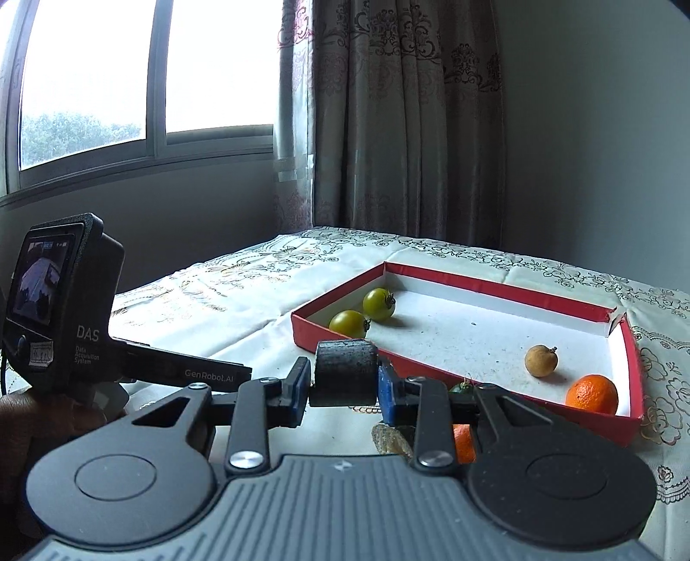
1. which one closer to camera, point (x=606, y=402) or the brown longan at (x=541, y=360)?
Point (x=606, y=402)
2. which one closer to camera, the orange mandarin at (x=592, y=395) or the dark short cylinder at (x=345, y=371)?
The dark short cylinder
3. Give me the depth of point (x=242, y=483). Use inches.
~1.9 inches
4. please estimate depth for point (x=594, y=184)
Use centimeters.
~81.4 centimeters
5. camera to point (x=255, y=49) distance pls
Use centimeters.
~79.3 centimeters
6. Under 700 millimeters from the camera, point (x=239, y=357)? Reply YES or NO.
YES
